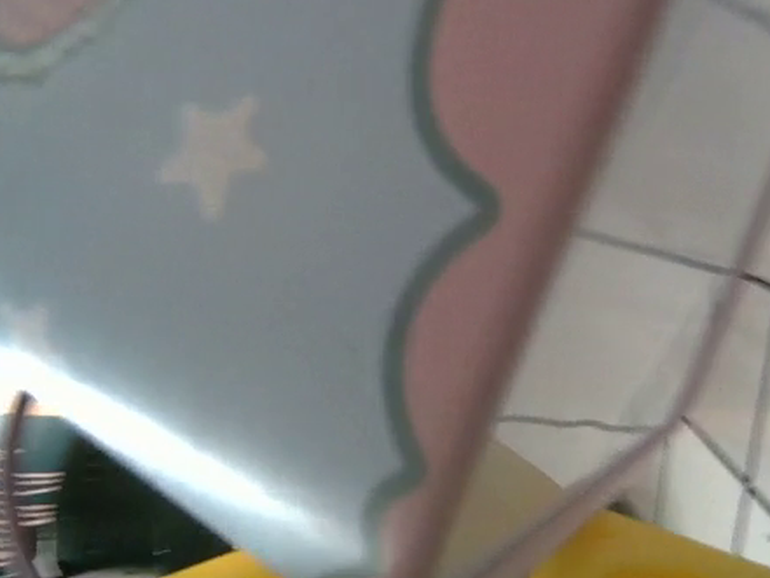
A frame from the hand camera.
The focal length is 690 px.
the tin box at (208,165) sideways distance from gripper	26 millimetres to the left.
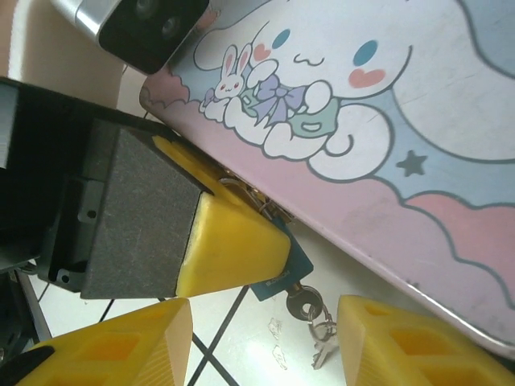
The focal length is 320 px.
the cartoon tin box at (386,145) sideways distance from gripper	30 millimetres to the right.
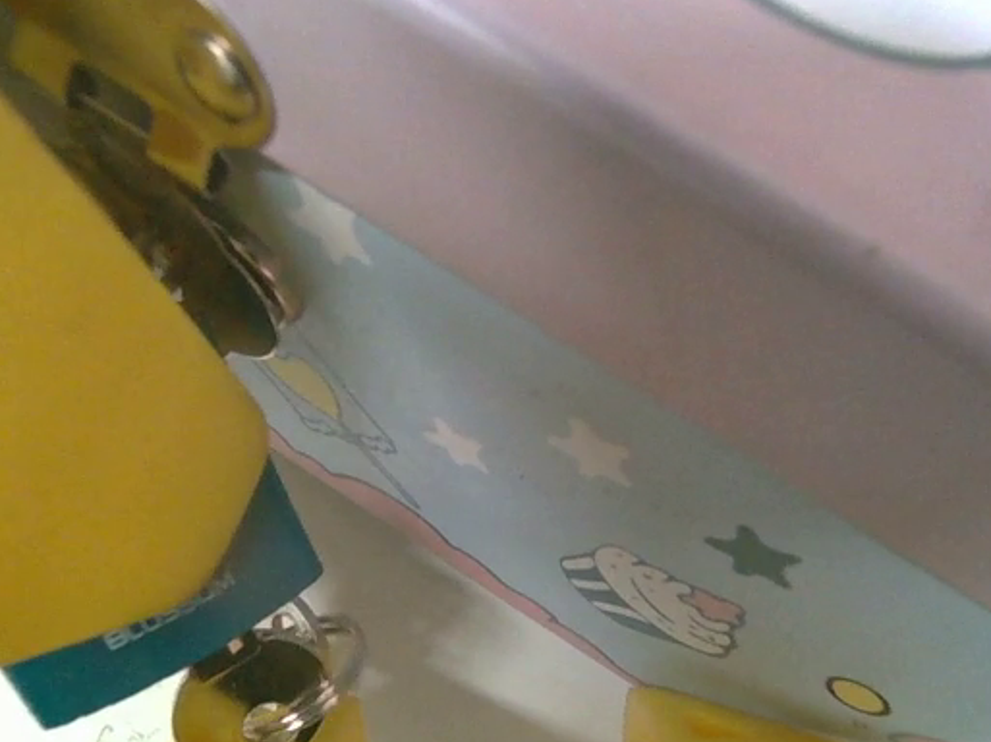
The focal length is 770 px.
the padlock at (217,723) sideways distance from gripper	25 millimetres to the left.
